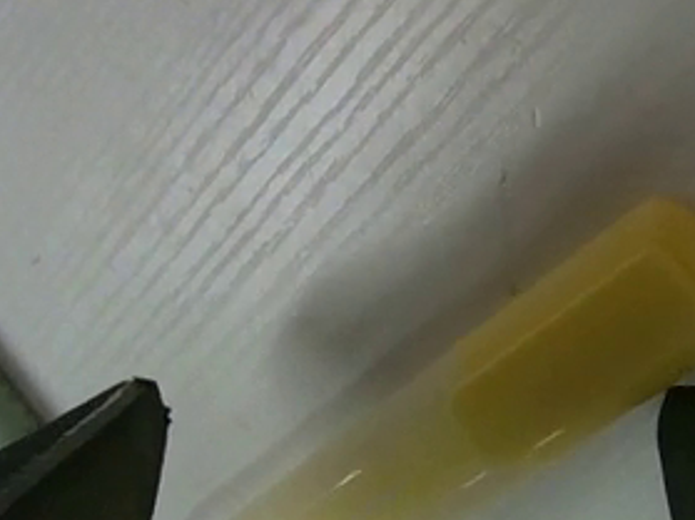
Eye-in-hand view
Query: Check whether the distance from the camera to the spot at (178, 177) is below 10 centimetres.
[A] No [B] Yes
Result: [A]
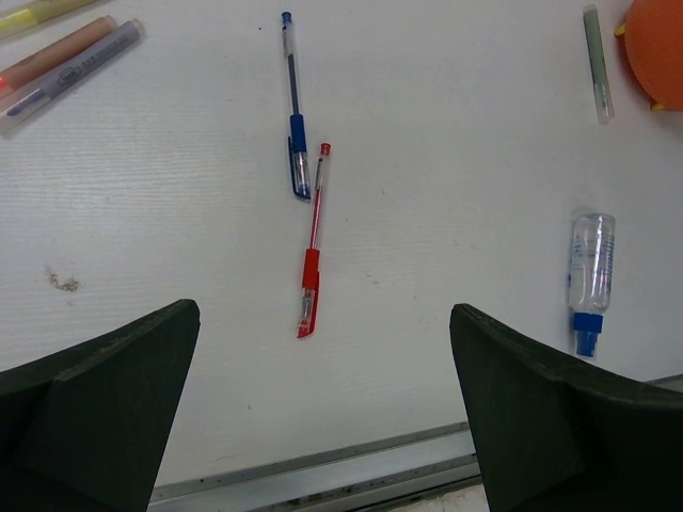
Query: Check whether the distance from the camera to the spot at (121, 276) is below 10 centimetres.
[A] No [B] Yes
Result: [A]
